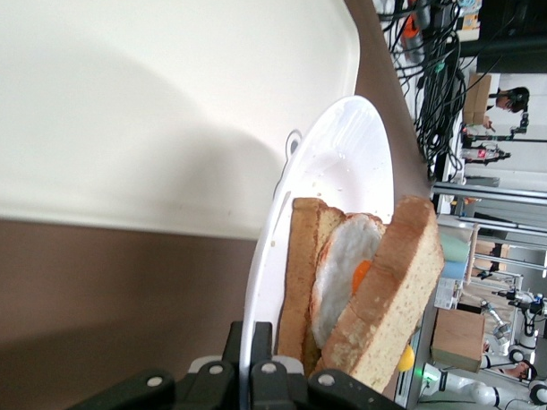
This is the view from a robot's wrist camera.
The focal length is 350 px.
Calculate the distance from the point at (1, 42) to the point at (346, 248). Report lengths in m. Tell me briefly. The distance is about 0.184m.
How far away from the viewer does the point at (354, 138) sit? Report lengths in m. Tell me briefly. Looks like 0.228m.
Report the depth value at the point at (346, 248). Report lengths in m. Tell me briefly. About 0.198m.
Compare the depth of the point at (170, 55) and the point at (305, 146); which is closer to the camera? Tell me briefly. It's the point at (305, 146).
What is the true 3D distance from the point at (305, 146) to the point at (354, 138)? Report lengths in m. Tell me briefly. Best guess: 0.083m.
